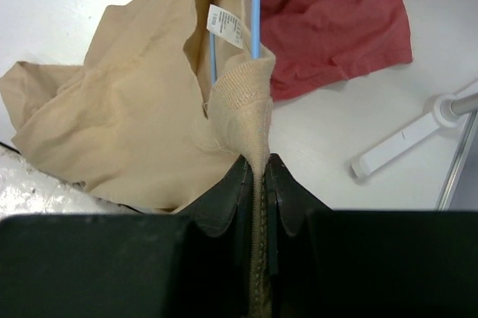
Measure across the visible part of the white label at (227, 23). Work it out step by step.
Actual size ≈ 1.5 cm
Endpoints: (220, 37), (233, 14)
Apparent size = √((233 − 220)² + (37 − 14)²) = 26 px
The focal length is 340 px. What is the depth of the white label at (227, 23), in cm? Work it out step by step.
Distance from the camera = focal length × actual size / apparent size = 340 × 1.5 / 26 = 19.6 cm
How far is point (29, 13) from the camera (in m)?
0.476
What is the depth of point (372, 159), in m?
0.500
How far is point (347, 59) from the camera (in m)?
0.523
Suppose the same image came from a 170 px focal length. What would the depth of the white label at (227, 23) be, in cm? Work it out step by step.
Distance from the camera = focal length × actual size / apparent size = 170 × 1.5 / 26 = 9.8 cm
